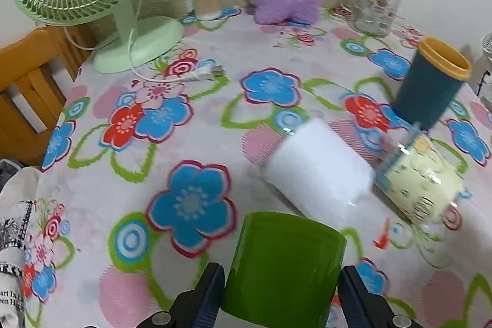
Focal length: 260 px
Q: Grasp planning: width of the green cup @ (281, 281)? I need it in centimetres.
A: 4.6 cm
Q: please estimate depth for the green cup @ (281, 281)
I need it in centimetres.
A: 9.9 cm
